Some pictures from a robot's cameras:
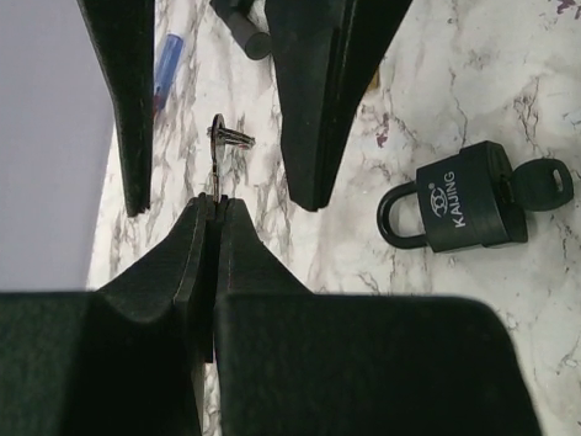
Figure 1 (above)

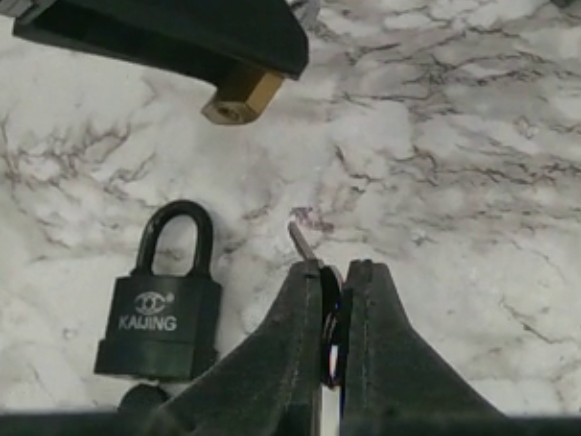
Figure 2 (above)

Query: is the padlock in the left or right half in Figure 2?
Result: Left
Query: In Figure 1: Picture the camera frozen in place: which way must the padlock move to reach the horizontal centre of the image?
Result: Left
